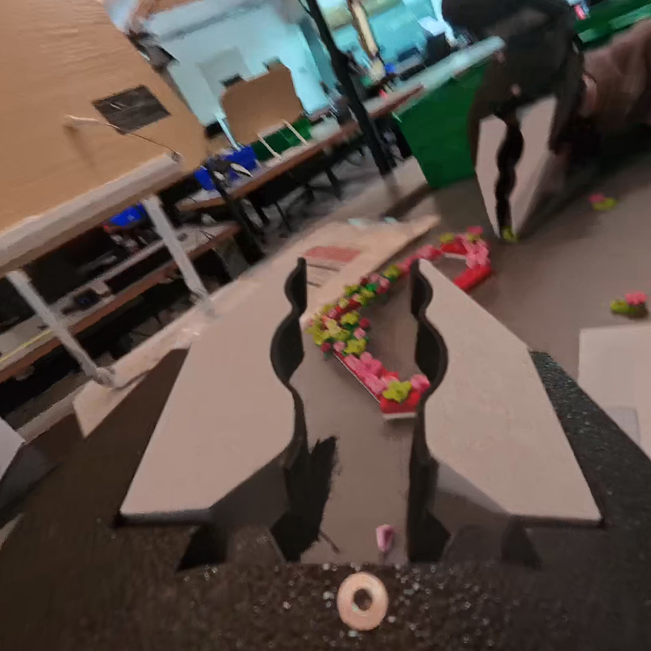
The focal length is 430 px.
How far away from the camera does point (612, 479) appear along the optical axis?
2.58 inches

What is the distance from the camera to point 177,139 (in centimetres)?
46.5

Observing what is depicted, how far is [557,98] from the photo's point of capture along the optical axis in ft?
0.941

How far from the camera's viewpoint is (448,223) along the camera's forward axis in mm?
415

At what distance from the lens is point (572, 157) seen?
369 millimetres

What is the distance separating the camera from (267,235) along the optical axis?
4.260 m

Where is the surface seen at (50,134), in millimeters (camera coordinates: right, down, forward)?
(-239, -170, 388)

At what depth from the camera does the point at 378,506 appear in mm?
193

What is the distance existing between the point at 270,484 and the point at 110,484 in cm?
2.4

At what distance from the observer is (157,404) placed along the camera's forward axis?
8.4cm

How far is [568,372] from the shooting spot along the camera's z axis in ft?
0.652

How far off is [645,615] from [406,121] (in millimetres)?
515

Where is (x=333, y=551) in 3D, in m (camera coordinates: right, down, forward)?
(0.005, 0.095, 0.186)

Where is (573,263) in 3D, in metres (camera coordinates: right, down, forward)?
(0.165, -0.042, 0.266)
